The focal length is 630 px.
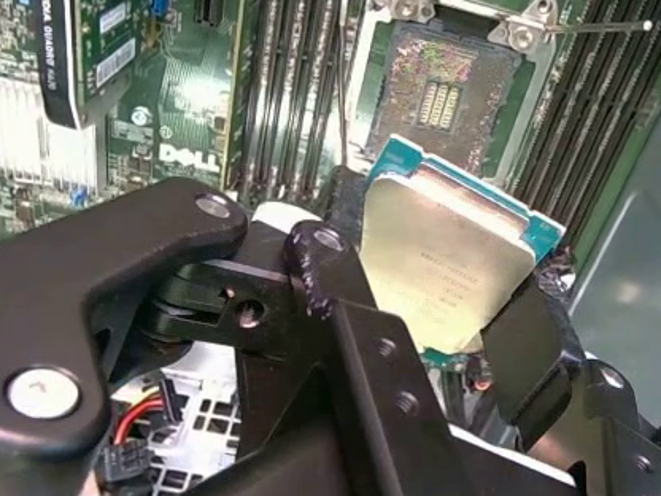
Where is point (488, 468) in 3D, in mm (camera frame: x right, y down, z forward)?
(21, 29, 79)

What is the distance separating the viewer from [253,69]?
0.854 feet

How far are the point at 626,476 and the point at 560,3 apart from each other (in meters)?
0.204

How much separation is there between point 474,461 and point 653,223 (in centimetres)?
20.3

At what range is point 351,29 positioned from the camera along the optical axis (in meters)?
0.249

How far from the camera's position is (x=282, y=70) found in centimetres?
25.9

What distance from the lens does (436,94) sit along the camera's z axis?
259 mm

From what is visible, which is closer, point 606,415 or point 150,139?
point 606,415

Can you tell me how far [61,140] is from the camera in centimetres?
27.9

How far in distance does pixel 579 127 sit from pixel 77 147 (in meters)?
0.213

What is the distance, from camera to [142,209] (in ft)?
0.322

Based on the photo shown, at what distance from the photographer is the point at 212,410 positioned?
0.370 m

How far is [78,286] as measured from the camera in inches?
3.12

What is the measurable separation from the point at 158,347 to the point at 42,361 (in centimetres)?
4.0

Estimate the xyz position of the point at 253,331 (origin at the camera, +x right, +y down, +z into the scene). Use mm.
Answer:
(-13, 14, 107)

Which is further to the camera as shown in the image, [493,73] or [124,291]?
[493,73]

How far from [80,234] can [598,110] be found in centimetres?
22.8

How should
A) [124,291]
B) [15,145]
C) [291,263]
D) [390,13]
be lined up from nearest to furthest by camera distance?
1. [124,291]
2. [291,263]
3. [390,13]
4. [15,145]

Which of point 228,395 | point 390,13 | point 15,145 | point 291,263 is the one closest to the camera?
point 291,263

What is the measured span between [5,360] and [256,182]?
22.3cm

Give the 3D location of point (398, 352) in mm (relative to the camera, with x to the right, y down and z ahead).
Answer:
(9, 14, 84)

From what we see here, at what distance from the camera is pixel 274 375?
10.7 cm

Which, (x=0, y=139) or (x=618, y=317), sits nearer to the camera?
(x=618, y=317)
